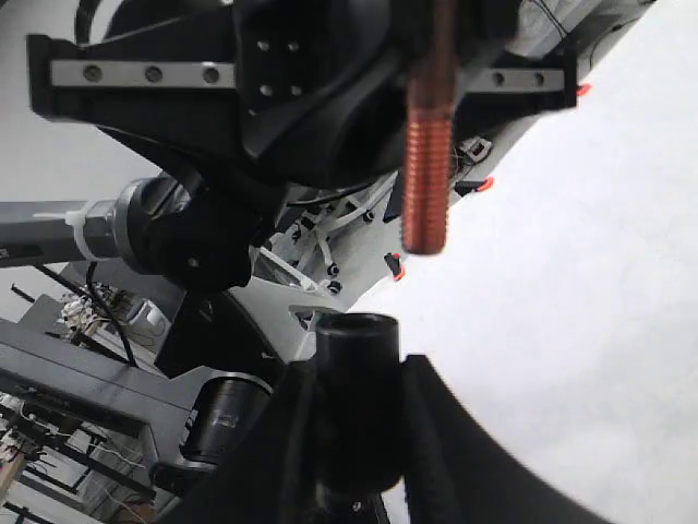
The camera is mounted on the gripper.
The segment joining the black sleeve @ (x=358, y=341) and the spot at (x=462, y=302) has a length of 45.6 cm.
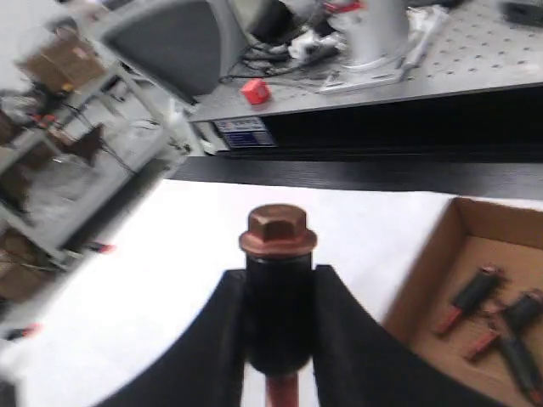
The segment joining the copper bolt @ (x=278, y=232) and the black sleeve @ (x=278, y=315) has a length of 2.2 cm.
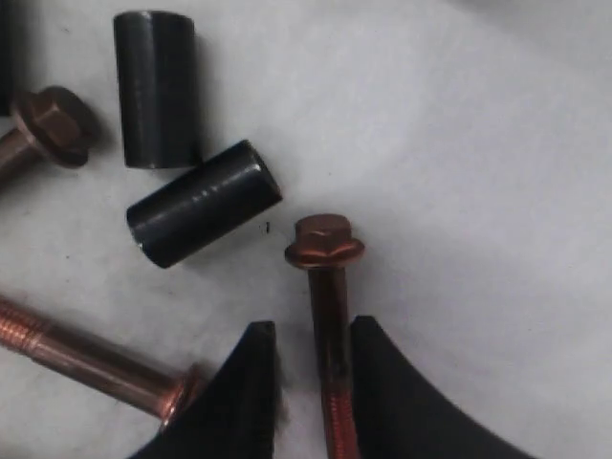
The segment joining the bolt @ (x=326, y=251) and the sleeve @ (x=200, y=215) has a length of 3.0 cm.
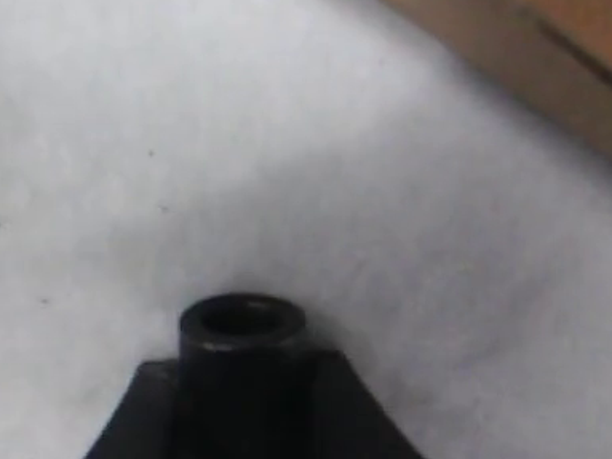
The segment joining the spot at (x=523, y=365) and the black sleeve @ (x=243, y=440) has a length of 4.7 cm.
